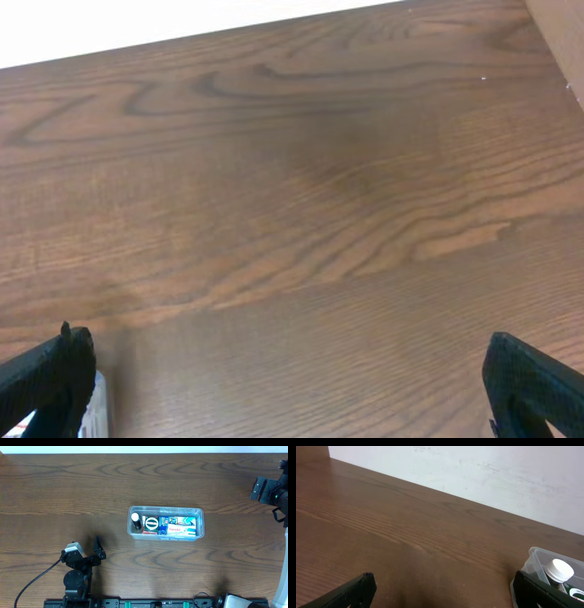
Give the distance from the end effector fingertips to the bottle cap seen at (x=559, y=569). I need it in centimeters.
Approx. 21.1 centimeters.
